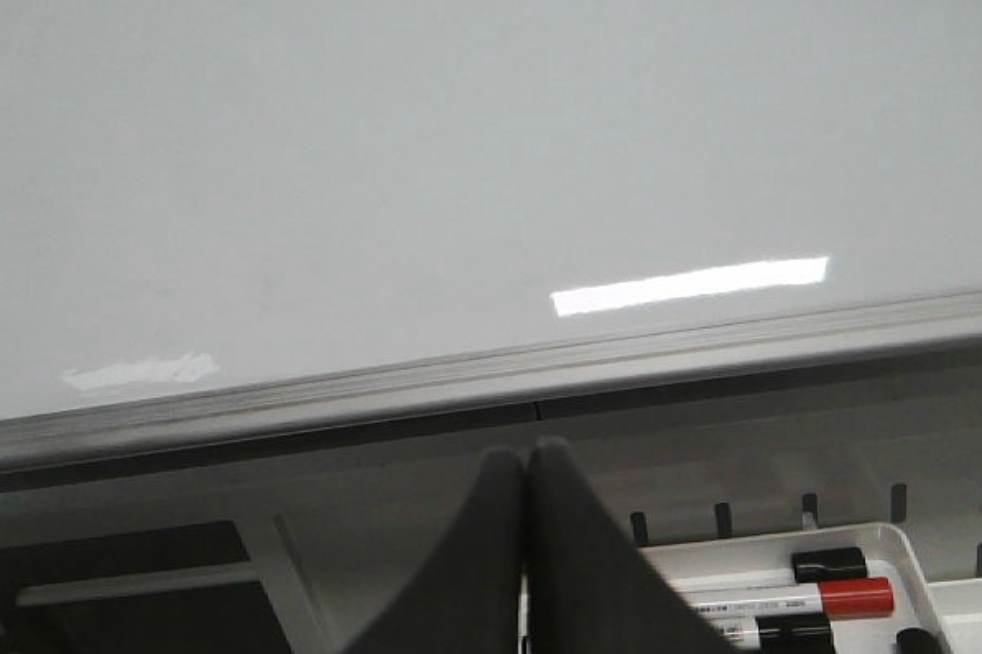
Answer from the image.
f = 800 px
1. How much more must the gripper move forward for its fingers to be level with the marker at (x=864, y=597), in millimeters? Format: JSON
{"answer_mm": 184}
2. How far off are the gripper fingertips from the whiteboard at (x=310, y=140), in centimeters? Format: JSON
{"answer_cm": 24.2}
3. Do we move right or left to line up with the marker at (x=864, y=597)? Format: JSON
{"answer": "right"}
